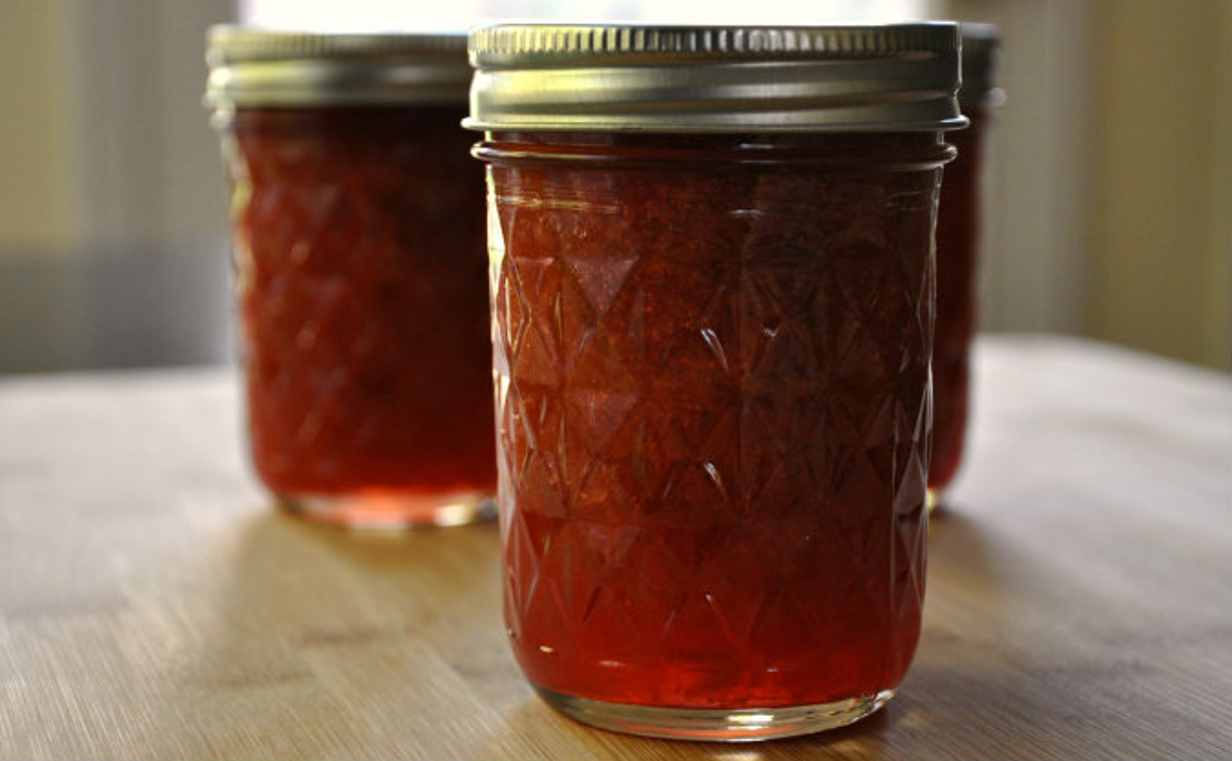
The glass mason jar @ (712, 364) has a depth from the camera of 370 millimeters.
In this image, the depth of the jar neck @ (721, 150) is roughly 363 millimeters.
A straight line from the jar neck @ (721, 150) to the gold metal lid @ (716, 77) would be 11 millimeters long.
